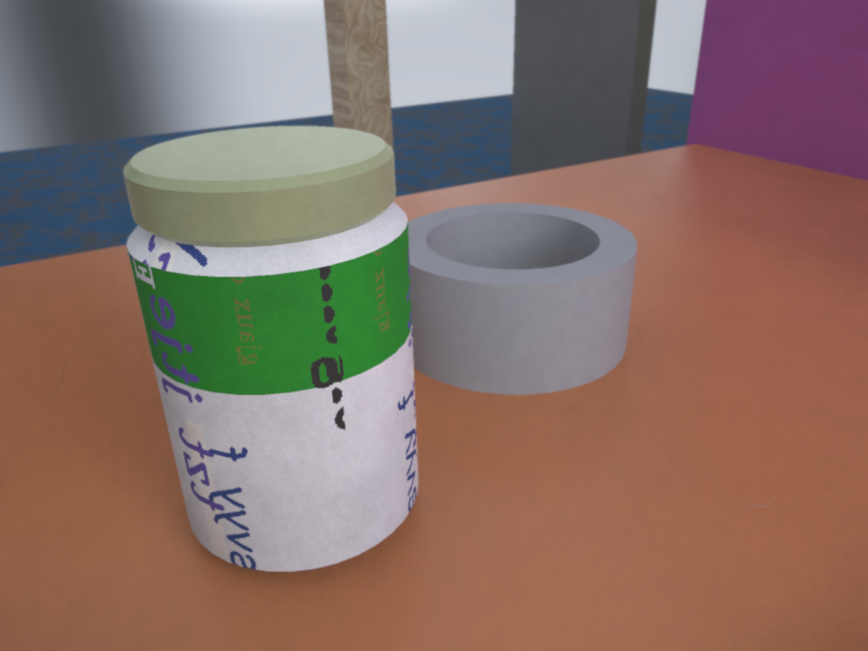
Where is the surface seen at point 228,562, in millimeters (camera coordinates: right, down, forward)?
(-60, 69, 204)

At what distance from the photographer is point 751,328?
0.331 metres

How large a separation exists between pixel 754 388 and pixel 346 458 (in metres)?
0.183

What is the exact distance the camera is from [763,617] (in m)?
0.183

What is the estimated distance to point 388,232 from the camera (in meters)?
0.173

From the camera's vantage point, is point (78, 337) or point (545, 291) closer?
point (545, 291)

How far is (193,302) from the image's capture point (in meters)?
0.159

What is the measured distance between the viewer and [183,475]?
0.636 ft

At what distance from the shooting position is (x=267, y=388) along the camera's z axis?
16.7 cm

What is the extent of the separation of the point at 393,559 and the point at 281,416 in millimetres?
62

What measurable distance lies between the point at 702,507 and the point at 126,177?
19.0 cm

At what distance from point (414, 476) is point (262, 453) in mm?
56

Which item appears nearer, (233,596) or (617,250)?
(233,596)

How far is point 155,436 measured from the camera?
0.861 ft

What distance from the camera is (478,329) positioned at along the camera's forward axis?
0.896 feet

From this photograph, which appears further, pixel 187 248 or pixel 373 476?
pixel 373 476

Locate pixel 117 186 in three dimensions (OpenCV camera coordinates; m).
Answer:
(-1.421, -0.622, 3.142)
